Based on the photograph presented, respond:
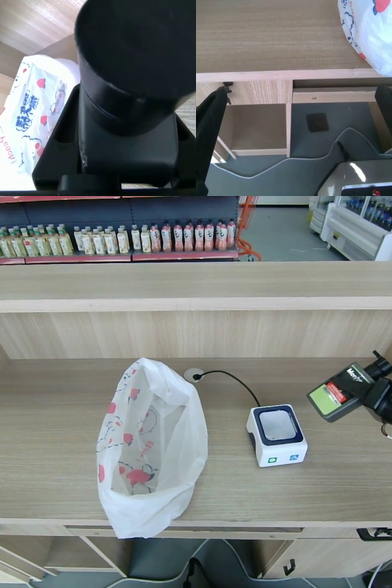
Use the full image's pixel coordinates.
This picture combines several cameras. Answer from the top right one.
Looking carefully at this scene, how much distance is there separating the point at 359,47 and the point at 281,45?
16.2 centimetres

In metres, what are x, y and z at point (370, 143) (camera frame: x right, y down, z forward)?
(0.412, 0.248, 1.051)

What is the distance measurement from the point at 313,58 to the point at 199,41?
26.0 centimetres

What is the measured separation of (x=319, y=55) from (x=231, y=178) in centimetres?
79.5

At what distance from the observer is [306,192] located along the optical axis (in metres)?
0.905

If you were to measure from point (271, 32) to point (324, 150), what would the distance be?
2.457 ft

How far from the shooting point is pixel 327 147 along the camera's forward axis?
1.026 meters

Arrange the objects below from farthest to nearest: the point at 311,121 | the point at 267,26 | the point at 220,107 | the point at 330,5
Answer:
the point at 311,121 → the point at 330,5 → the point at 267,26 → the point at 220,107

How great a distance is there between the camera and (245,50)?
408 mm

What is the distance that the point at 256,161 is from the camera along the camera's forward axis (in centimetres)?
96.7

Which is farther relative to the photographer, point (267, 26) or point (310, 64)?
point (267, 26)

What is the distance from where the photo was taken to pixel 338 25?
0.468 meters

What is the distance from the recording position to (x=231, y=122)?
918mm

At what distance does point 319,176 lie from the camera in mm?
958

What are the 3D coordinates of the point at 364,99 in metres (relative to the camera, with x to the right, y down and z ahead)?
(0.190, 0.004, 0.527)

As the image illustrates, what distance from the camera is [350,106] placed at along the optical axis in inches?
46.54

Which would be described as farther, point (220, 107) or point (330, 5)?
point (330, 5)
